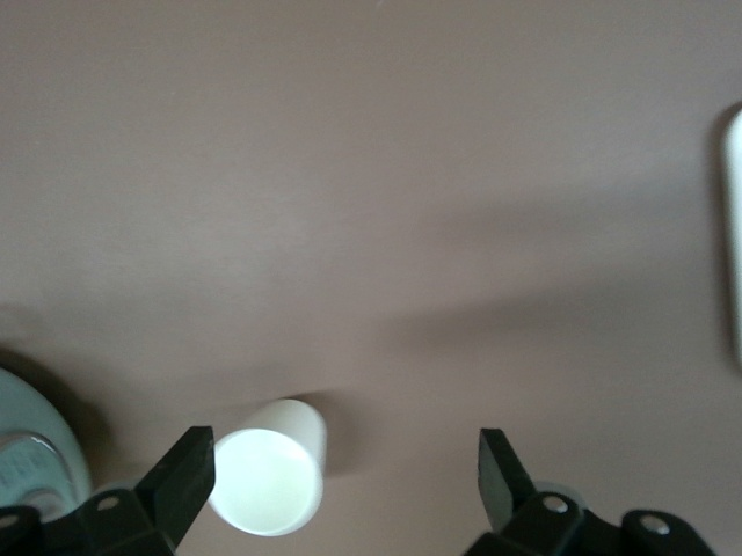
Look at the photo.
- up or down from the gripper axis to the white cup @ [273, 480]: down
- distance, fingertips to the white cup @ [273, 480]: 16.2 centimetres
